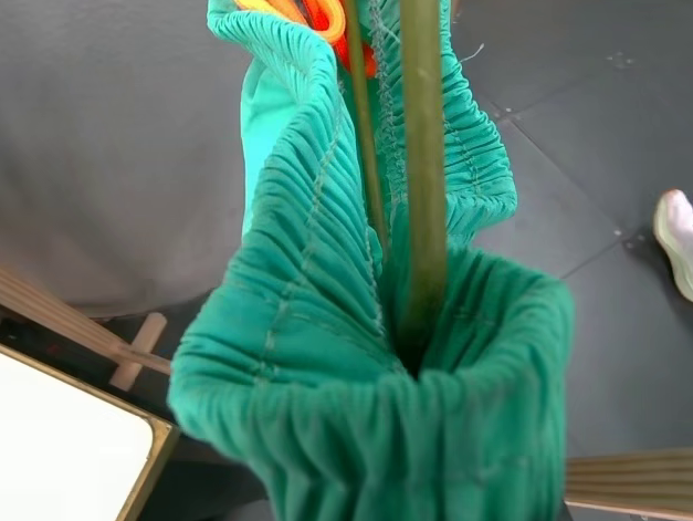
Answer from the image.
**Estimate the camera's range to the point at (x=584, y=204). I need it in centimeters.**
About 110.2 centimeters.

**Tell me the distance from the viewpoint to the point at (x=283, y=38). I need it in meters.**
Approximately 0.119 meters.

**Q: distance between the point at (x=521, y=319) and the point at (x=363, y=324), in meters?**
About 0.026 meters apart.

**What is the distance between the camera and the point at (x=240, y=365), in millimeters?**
65 millimeters.

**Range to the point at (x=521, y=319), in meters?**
Its depth is about 0.069 meters.

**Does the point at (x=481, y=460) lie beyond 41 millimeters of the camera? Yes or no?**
Yes

